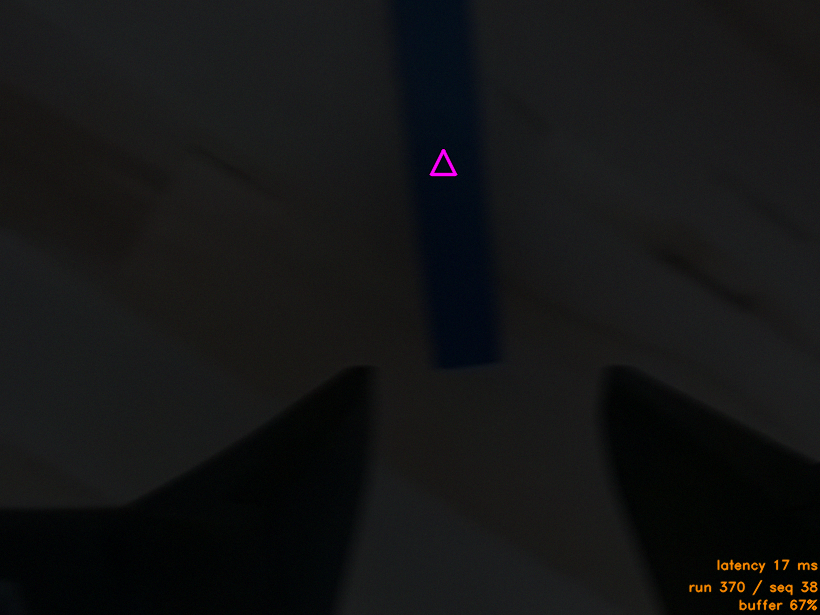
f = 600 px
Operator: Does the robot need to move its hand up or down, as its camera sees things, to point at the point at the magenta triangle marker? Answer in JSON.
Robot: {"estimate": "up"}
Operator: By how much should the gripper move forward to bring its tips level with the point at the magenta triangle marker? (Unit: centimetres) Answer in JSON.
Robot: {"estimate_cm": 1.3}
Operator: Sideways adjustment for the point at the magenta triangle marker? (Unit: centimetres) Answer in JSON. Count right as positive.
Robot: {"right_cm": -0.9}
